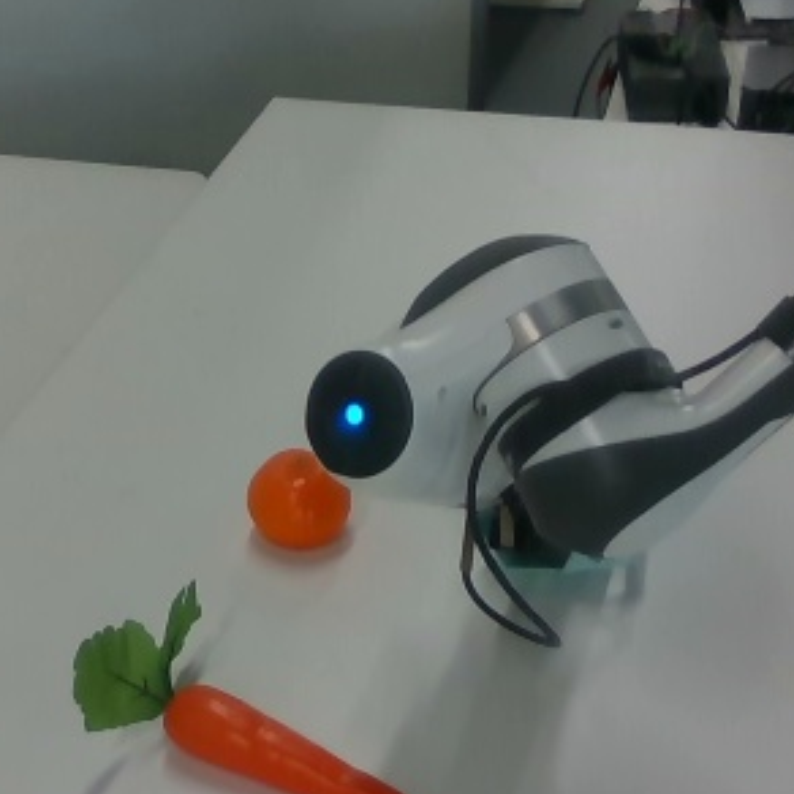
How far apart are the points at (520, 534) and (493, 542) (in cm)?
1.9
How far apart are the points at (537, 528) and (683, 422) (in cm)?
28.5
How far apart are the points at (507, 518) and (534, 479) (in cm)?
23.0
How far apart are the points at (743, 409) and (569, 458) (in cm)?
8.7
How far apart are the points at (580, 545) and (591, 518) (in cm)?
2.6
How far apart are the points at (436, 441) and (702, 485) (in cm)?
13.6
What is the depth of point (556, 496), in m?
0.853
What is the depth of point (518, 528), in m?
1.102
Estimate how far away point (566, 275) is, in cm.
86.2
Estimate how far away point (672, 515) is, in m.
0.842
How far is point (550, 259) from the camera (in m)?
0.865
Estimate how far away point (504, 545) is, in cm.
110.0
